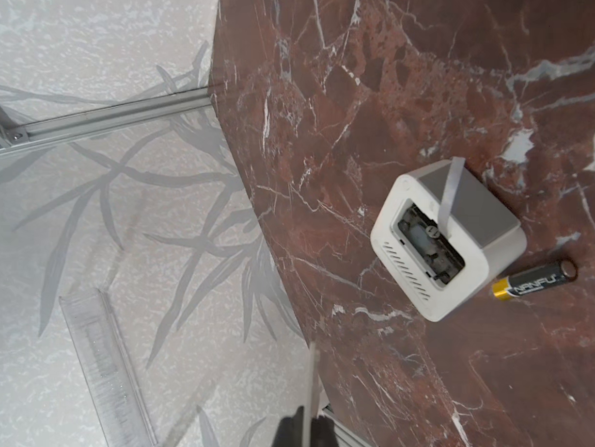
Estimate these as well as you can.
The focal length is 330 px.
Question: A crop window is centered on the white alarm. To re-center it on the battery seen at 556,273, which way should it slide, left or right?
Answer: right

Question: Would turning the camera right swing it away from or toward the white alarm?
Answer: toward

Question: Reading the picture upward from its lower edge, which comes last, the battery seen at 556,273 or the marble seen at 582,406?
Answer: the battery

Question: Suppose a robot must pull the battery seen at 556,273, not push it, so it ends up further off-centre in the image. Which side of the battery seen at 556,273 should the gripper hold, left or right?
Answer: right

